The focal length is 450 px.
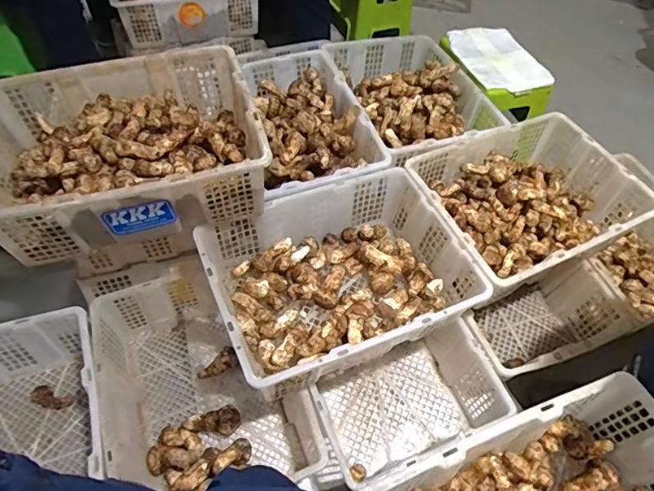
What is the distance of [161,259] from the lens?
1034mm

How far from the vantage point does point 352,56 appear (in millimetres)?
1363

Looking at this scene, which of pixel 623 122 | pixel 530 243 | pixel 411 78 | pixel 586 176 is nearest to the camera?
pixel 530 243

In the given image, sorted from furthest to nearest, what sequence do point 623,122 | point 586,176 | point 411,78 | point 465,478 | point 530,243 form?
point 623,122 > point 411,78 > point 586,176 > point 530,243 > point 465,478

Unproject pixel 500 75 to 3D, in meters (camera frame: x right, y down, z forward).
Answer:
(0.512, -0.501, 1.323)

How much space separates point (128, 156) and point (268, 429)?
24.79 inches

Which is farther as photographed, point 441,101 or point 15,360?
point 441,101

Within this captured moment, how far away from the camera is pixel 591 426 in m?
0.762

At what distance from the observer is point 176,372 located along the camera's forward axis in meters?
1.050

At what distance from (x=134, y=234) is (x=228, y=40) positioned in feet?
3.672

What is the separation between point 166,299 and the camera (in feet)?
3.425

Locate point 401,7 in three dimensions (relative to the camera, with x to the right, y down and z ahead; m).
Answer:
(0.317, -1.004, 1.906)

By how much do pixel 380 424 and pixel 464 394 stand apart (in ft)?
0.665

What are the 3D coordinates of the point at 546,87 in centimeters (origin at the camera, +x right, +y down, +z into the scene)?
(64.3, -46.3, 131.6)

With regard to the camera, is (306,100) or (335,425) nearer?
(335,425)

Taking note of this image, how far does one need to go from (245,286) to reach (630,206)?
902 mm

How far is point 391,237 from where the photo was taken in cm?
106.6

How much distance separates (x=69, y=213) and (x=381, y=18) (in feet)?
5.421

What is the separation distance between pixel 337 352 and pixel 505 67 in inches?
41.93

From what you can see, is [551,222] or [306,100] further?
[306,100]

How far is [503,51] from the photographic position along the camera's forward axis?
1.403 meters

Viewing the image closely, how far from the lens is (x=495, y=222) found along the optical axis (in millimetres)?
1006

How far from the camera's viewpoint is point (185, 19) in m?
1.537
